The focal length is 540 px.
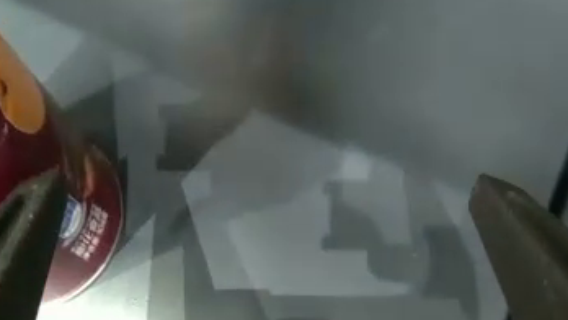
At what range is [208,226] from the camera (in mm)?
194

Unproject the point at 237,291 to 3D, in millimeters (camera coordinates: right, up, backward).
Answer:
(-17, -46, -184)

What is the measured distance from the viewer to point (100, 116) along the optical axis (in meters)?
0.212

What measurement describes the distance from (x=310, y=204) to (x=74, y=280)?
3.45 inches

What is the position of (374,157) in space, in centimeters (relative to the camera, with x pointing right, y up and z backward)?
(3.3, 0.1, -20.7)

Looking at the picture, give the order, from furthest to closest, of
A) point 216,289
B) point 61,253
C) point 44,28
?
point 44,28 > point 216,289 > point 61,253

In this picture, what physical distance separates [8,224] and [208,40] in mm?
148

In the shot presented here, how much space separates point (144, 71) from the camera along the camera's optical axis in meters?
0.222

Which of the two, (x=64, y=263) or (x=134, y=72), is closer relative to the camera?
(x=64, y=263)

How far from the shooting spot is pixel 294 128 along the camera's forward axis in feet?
0.694

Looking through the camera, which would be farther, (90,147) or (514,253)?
(90,147)

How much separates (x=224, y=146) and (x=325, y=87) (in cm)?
4.7

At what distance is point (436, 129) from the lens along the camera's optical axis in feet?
0.696

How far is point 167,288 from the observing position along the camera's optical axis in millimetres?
184

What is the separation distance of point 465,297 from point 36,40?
0.200 m

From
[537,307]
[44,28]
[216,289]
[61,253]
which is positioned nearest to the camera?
[537,307]

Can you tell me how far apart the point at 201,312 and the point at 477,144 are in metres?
0.120

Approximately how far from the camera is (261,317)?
181 mm

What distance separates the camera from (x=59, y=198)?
0.116 meters

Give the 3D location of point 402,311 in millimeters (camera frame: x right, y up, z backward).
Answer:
(40, -52, -183)

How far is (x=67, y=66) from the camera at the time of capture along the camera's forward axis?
0.221 meters

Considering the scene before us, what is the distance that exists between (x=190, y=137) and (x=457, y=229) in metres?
0.105
